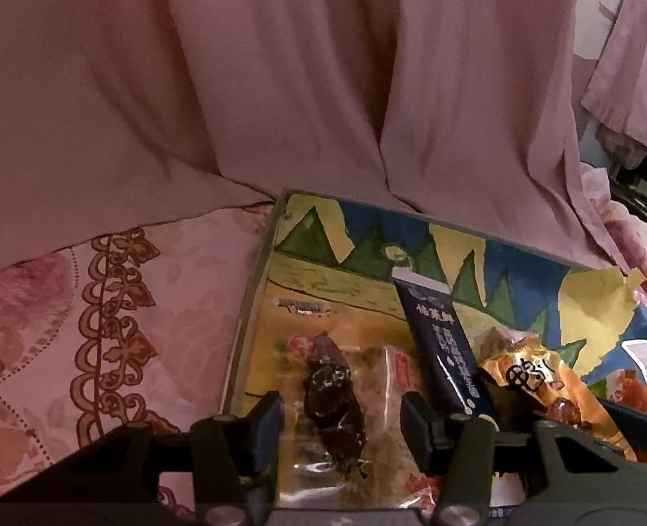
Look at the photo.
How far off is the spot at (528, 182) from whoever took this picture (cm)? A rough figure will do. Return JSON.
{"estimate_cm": 50}
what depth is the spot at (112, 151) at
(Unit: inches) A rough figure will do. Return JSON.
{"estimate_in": 13}
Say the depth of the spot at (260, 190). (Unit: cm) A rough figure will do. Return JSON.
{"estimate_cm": 38}
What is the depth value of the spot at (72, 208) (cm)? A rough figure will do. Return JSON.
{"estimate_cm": 26}
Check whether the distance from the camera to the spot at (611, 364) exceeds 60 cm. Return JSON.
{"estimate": false}
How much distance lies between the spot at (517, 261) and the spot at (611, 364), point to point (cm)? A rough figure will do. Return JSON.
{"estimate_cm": 13}
